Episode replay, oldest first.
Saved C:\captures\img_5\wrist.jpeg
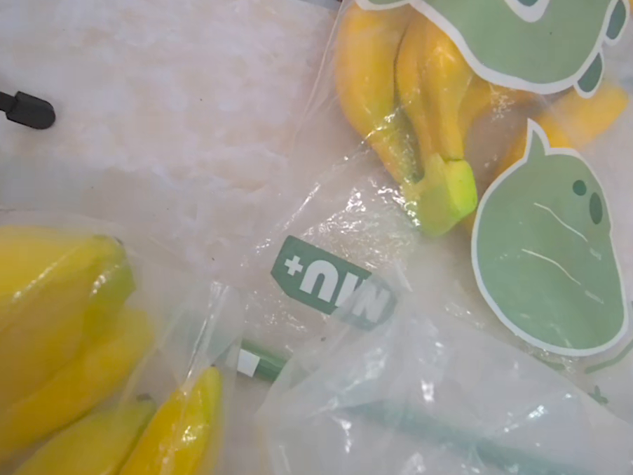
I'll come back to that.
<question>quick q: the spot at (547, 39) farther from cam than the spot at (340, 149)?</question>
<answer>No</answer>
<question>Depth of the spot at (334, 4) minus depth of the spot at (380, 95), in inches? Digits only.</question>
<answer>4.2</answer>
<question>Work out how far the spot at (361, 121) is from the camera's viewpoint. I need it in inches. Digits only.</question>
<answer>10.7</answer>
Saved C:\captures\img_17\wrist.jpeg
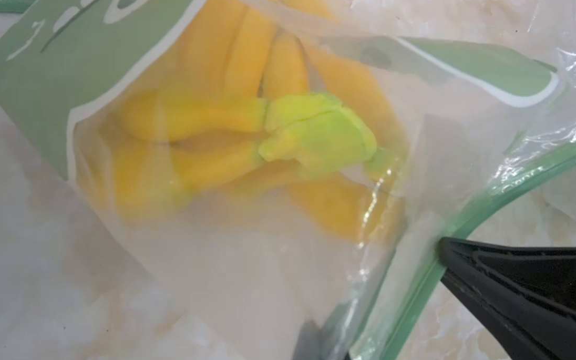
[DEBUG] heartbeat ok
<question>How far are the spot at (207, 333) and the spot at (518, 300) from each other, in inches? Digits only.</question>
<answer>7.1</answer>
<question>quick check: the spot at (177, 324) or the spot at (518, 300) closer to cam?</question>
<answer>spot at (518, 300)</answer>
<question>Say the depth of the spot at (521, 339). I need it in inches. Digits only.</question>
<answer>4.8</answer>
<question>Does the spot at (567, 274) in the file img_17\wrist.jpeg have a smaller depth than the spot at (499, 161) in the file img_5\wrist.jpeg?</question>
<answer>Yes</answer>
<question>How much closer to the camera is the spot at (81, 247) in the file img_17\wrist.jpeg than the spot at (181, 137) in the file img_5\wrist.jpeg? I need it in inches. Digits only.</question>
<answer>1.9</answer>
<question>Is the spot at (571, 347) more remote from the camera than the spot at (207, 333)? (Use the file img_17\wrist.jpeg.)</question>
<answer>No</answer>
